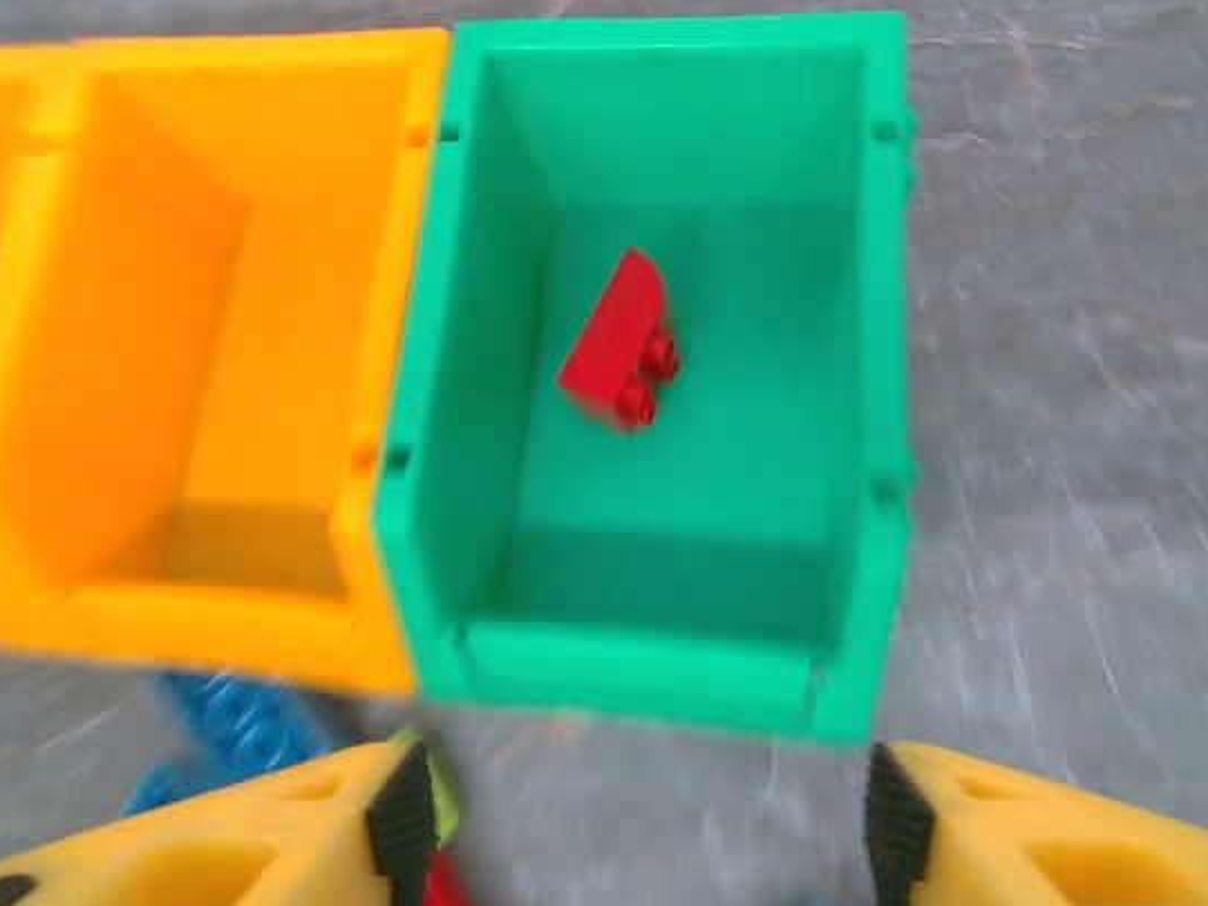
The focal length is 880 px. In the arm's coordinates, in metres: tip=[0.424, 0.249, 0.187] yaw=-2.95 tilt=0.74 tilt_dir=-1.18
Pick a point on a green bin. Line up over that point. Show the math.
Green bin: at (638, 661)
Spot straight below the gripper: (747, 731)
Gap right in the image ≈ -0.026 m
Gap up in the image ≈ 0.017 m
Image right, in the arm's axes = (cos(yaw), sin(yaw)) = (cos(-2.95), sin(-2.95)) = (-0.982, -0.190)
Image up, in the arm's axes = (-sin(yaw), cos(yaw)) = (0.190, -0.982)
Move = gap right * image right + gap up * image up = -0.026 * (-0.982, -0.190) + 0.017 * (0.190, -0.982) = (0.029, -0.012) m
New position = tip + move = (0.424, 0.249) + (0.029, -0.012) = (0.453, 0.237) m
Length of the move = sqrt(0.029^2 + (-0.012)^2) = 0.031 m
Already lined up (within 0.02 m)? 0.031 >= 0.02, so no
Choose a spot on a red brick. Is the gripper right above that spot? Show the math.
Red brick: at (623, 343)
Spot straight below the gripper: (747, 731)
Gap right in the image ≈ -0.032 m
Gap up in the image ≈ 0.108 m
Image right, in the arm's axes = (cos(yaw), sin(yaw)) = (cos(-2.95), sin(-2.95)) = (-0.982, -0.190)
Image up, in the arm's axes = (-sin(yaw), cos(yaw)) = (0.190, -0.982)
Move = gap right * image right + gap up * image up = -0.032 * (-0.982, -0.190) + 0.108 * (0.190, -0.982) = (0.052, -0.100) m
New position = tip + move = (0.424, 0.249) + (0.052, -0.100) = (0.476, 0.149) m
Length of the move = sqrt(0.052^2 + (-0.100)^2) = 0.113 m
Lined up (within 0.02 m)? 0.113 >= 0.02, so no
